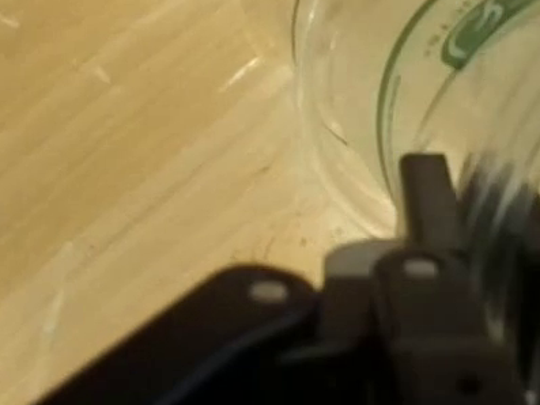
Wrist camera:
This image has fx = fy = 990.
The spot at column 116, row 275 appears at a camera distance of 14 in.
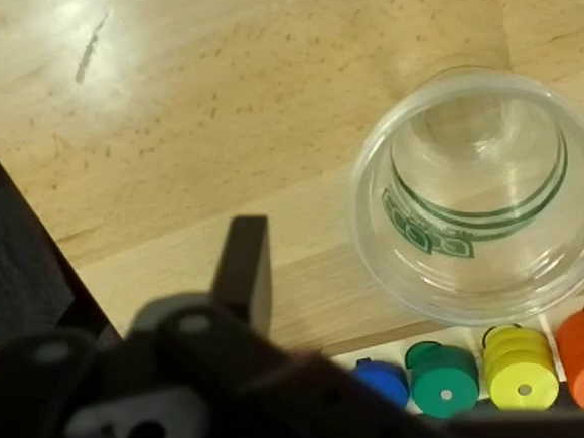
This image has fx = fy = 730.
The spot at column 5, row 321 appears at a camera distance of 64 in.
